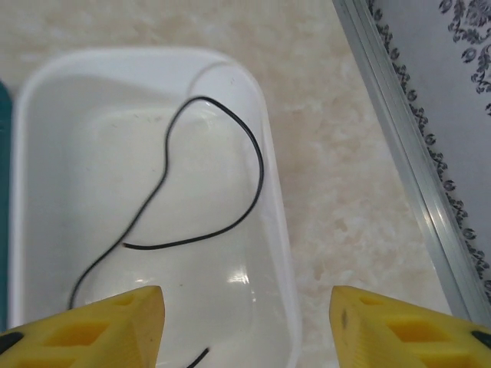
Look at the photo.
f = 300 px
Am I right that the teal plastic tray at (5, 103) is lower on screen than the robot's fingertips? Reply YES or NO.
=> NO
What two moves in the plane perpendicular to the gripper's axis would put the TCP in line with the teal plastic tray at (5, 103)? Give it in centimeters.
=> Left by 15.1 centimeters and up by 3.8 centimeters
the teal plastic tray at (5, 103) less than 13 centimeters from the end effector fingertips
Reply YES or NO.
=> NO
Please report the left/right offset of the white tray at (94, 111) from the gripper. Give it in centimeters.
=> Left by 12.5 centimeters
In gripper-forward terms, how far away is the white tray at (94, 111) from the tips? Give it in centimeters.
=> 18.3 centimeters
